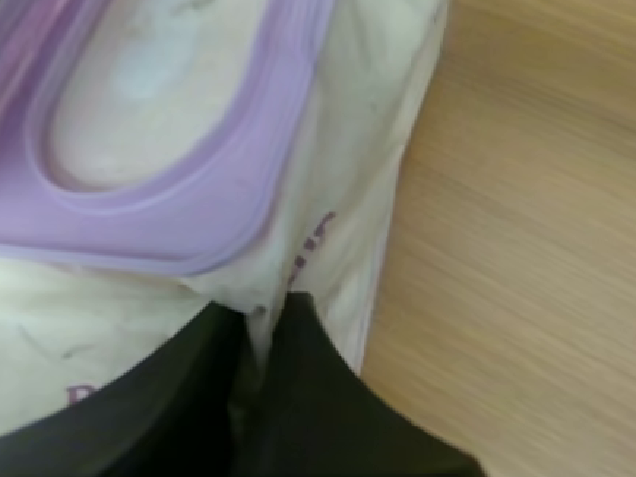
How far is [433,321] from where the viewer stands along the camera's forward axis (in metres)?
0.157

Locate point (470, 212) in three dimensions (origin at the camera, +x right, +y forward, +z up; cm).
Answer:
(4.6, 17.3, 0.8)

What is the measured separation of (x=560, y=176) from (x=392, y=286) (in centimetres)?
6.6

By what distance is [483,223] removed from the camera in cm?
17.1

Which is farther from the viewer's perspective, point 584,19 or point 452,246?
point 584,19

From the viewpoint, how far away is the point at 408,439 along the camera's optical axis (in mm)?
66

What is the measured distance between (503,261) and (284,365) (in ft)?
0.311

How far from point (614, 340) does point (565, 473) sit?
39 mm

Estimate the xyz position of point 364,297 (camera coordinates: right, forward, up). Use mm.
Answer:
(13, 157, -16)

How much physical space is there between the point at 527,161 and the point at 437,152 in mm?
28

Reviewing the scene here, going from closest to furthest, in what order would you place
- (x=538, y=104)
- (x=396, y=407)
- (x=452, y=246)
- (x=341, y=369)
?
(x=341, y=369) < (x=396, y=407) < (x=452, y=246) < (x=538, y=104)

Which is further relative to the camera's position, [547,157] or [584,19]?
[584,19]

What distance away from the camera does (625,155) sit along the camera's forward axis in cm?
17.9

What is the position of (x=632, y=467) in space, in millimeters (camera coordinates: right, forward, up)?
(77, 139, -56)

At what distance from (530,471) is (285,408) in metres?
0.091

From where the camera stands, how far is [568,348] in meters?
0.152

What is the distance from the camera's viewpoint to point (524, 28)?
207mm

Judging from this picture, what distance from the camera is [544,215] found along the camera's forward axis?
171mm

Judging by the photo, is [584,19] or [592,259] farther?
[584,19]

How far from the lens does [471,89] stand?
7.66 inches

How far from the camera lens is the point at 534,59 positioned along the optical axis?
200 millimetres

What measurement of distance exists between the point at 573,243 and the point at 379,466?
13.0cm

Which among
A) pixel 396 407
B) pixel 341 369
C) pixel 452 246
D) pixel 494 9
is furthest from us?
pixel 494 9
